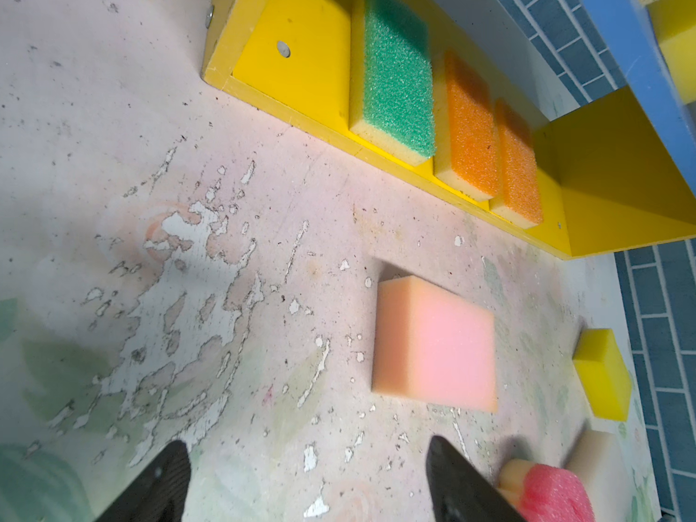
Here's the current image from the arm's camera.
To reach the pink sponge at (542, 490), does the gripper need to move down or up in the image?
Down
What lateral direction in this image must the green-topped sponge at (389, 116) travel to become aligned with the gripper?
Left
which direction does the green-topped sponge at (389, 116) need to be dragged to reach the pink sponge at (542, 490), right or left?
Right
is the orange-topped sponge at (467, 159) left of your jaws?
No
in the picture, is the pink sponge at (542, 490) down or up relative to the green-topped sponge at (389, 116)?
Down
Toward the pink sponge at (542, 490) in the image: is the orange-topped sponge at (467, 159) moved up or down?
Down
